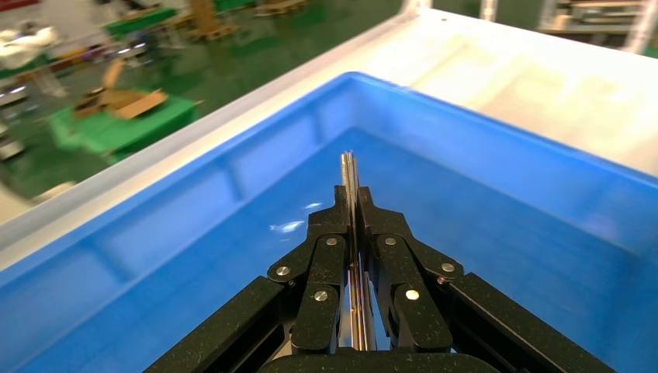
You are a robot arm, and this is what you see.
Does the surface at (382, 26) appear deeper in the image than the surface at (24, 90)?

no

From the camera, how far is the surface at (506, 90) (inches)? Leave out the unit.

21.3

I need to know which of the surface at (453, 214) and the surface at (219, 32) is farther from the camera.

surface at (219, 32)

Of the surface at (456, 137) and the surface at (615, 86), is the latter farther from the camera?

yes

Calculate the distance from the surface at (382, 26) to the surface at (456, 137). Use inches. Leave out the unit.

18.5

